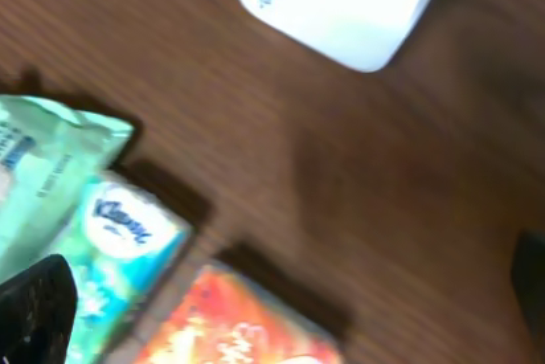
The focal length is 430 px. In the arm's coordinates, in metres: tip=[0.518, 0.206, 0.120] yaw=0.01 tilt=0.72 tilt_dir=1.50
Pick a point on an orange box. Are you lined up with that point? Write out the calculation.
Orange box: pixel (245, 331)
Where the gripper would land, going straight down: (262, 265)
Error right in the image ≈ -0.008 m
Error up in the image ≈ -0.026 m
Image right, in the arm's axes = (cos(yaw), sin(yaw)) = (cos(0.01), sin(0.01)) = (1.000, 0.010)
Image up, in the arm's axes = (-sin(yaw), cos(yaw)) = (-0.010, 1.000)
Move = error right × image right + error up × image up = -0.008 × (1.000, 0.010) + (-0.026) × (-0.010, 1.000) = (-0.008, -0.026) m
New position = tip + move = (0.518, 0.206) + (-0.008, -0.026) = (0.510, 0.180) m
Length of the move = √((-0.008)² + (-0.026)²) = 0.027 m
Lined up (within 0.02 m)? 0.027 ≥ 0.02, so no
